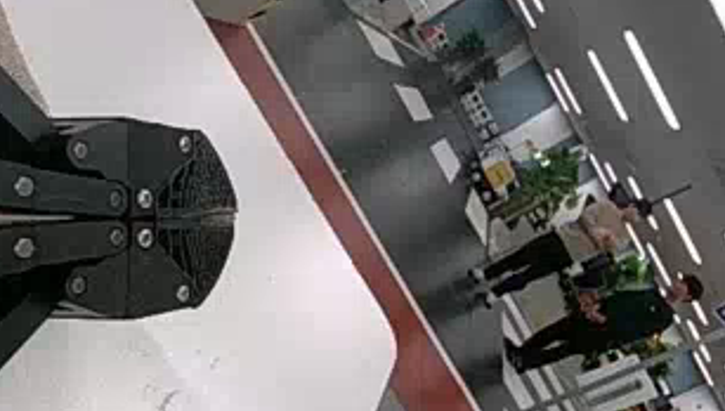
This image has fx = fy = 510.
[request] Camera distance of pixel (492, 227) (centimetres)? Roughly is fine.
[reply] Approx. 810 centimetres.
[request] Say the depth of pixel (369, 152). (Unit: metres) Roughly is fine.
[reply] Approx. 4.13 metres.
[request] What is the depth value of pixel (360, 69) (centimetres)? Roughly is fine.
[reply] Approx. 540 centimetres.
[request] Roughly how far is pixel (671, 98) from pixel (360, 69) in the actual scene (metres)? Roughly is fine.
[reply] Approx. 3.44 metres.
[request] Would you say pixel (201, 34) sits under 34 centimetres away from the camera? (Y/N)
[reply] N.
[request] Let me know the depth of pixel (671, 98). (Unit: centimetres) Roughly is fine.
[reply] Approx. 539 centimetres.
